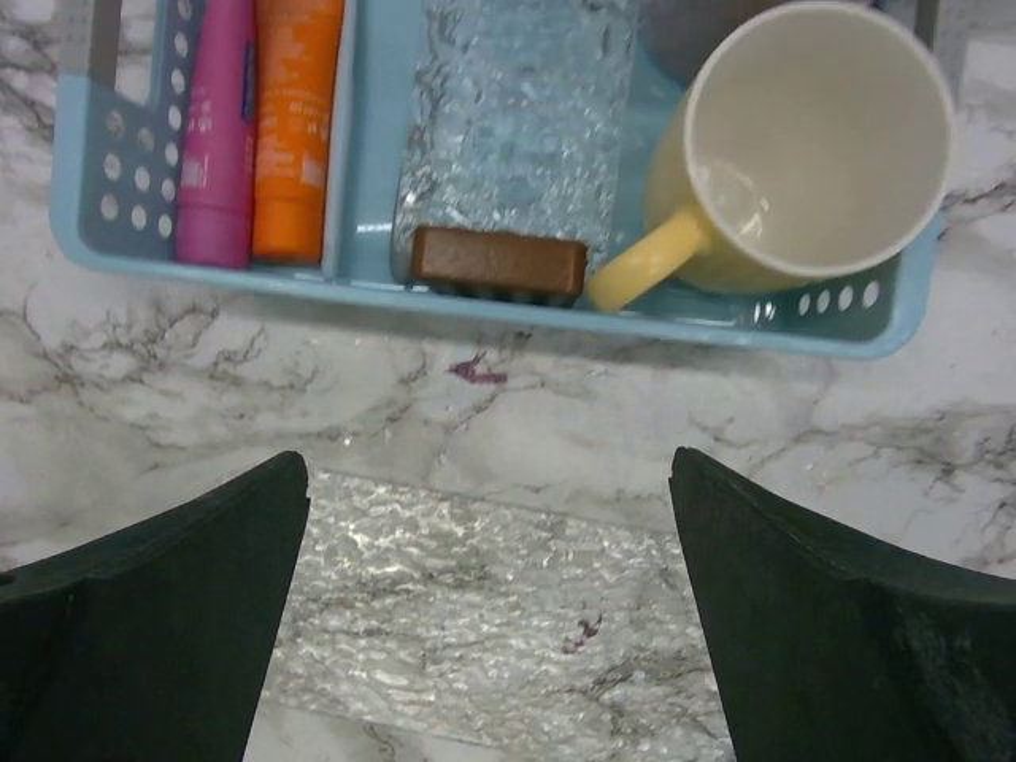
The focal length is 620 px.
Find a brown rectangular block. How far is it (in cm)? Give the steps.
Location: (470, 262)
Edge pixels: (411, 257), (584, 273)
Span in pixels = √((584 - 411)² + (273 - 257)²) = 174 px
Real span ≈ 5.8 cm
Distance = focal length × real span / span in pixels = 620 × 5.8 / 174 = 20.7 cm
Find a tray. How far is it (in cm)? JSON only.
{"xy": [862, 316], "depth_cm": 21.7}
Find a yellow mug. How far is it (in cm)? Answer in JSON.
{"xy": [802, 157], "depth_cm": 24.1}
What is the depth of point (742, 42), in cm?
18.0
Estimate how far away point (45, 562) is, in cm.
8.6
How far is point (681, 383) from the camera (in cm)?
28.9
